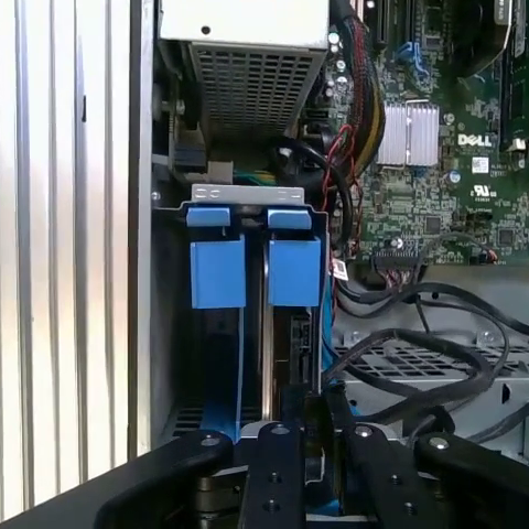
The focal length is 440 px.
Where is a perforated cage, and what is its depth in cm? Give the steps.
Pixel: (256, 88)
Edges: (201, 89), (307, 95)
Apparent size = sqrt((307 - 201)^2 + (95 - 89)^2) = 106 px
Actual size ≈ 5.1 cm
Distance = focal length * actual size / apparent size = 440 * 5.1 / 106 = 21.2 cm
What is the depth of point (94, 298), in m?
0.31
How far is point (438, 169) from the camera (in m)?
0.32
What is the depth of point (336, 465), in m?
0.12
